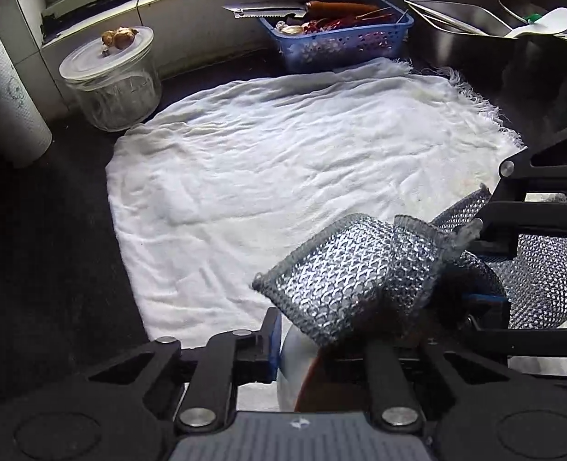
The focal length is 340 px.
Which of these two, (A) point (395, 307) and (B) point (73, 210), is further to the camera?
(B) point (73, 210)

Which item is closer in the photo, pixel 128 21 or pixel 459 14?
pixel 128 21

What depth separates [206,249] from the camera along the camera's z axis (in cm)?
23.7

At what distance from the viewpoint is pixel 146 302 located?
0.215m

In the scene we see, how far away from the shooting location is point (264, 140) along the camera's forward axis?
0.290m

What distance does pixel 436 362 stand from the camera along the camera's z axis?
76mm

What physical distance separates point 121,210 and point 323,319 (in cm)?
21.9

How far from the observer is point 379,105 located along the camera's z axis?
306mm

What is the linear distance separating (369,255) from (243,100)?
0.264 metres

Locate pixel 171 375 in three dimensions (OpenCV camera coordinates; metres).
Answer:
(-0.030, 0.038, 0.081)

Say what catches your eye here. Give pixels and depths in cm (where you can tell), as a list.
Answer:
- steel tray [462,25]: 30.3 cm
- dark bench [24,248]: 25.3 cm
- bowl [301,368]
- lidded glass jar [113,81]
- white towel [283,164]: 27.3 cm
- blue plastic basket [338,40]: 31.1 cm

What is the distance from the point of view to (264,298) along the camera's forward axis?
0.215 metres

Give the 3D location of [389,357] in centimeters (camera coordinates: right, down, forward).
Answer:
(2.8, 3.4, 8.3)

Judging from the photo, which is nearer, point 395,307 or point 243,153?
point 395,307

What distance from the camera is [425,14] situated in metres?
0.320

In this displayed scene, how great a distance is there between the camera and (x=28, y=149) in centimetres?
30.7

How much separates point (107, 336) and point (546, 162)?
26.9 centimetres

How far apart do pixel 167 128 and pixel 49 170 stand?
148 millimetres
